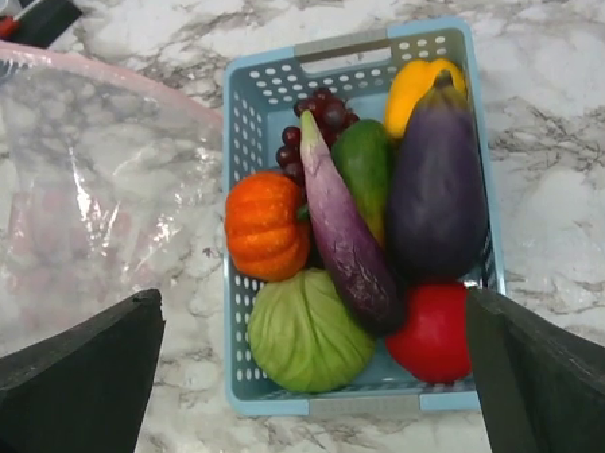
Q: Tell me the actual length of the purple eggplant located at (368, 287). (in millimetres) A rough figure will do.
A: About 143 mm.
Q: Can you estimate how far the purple eggplant located at (368, 287) is from the light-blue slotted basket located at (264, 82) (millimetres)? A rough figure will do.
A: About 225 mm.
Q: What depth would a depth sensor at the camera report for the orange pumpkin (millimetres)? A rough figure will do.
A: About 379 mm.
